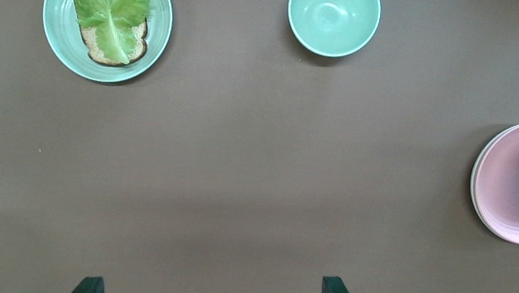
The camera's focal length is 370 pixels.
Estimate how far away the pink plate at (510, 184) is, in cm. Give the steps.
True size: about 17.5 cm
Edge pixels: (504, 130), (504, 240)
Apparent size = 240 - 130 = 110 px
Distance = focal length * true size / apparent size = 370 * 17.5 / 110 = 58.9 cm
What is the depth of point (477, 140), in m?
0.597
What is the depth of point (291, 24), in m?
0.542
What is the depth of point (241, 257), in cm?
61.0
